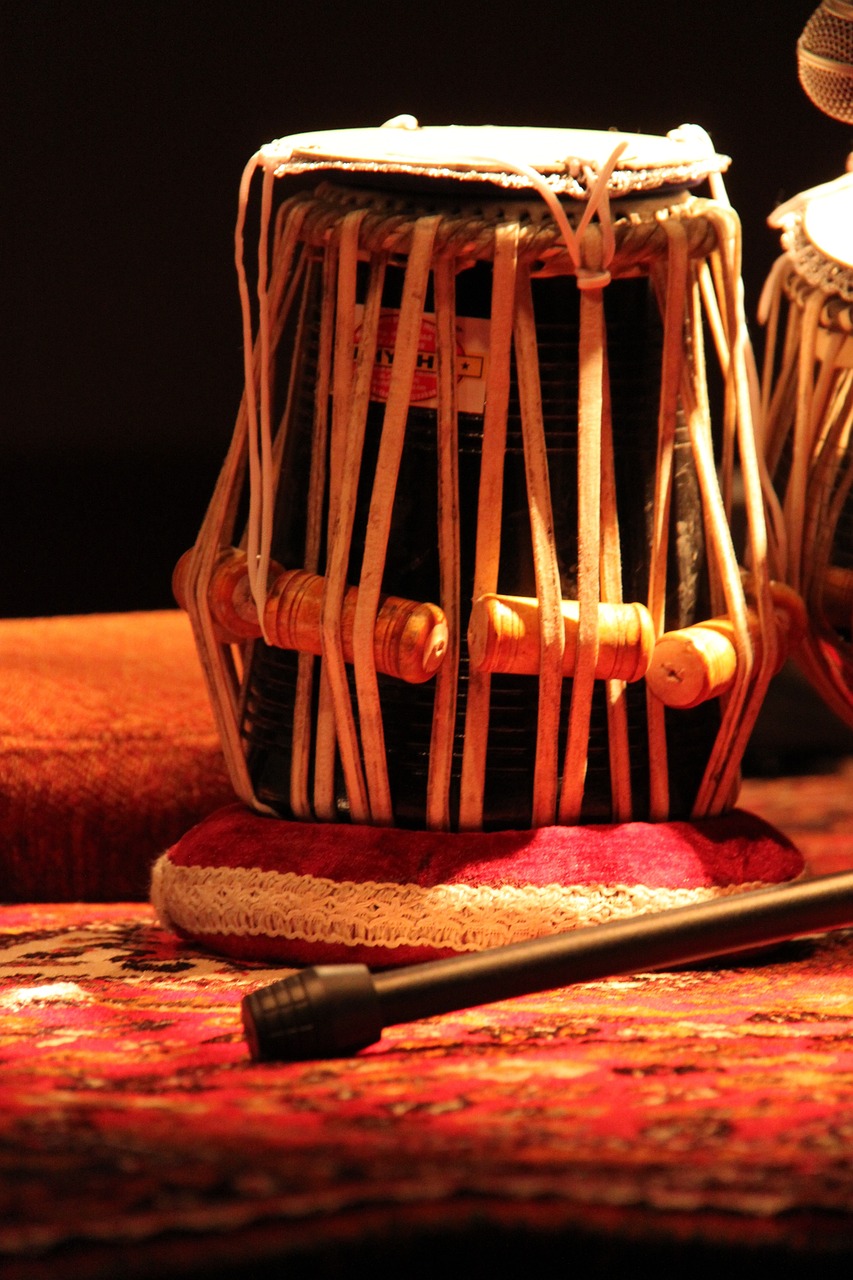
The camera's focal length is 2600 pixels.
Input: Estimate the distance between the camera and the tabla drum at column 488, row 485.
Output: Roughly 936 millimetres.
Input: how far away is pixel column 341, row 277 from the camera in this shot
Output: Roughly 943 millimetres.
Input: please estimate depth for the red velvet cushion at column 439, row 881
Output: Roughly 930 millimetres.
Input: Camera-to-drum head at column 503, row 155 range?
Output: Roughly 921 millimetres.
Input: Is the wooden tuning dowel at column 302, row 613 in excess of 2000 millimetres from the lens?
Output: No.
Input: In this photo, does pixel column 367, row 456 lie less than 730 millimetres from the point the shot was taken from?
Output: No.
Input: How far is the red velvet cushion at column 439, row 881 located from the tabla drum at column 488, row 485?
Output: Roughly 143 millimetres.
Input: Estimate depth: pixel column 361, row 610.
Output: Roughly 935 millimetres.
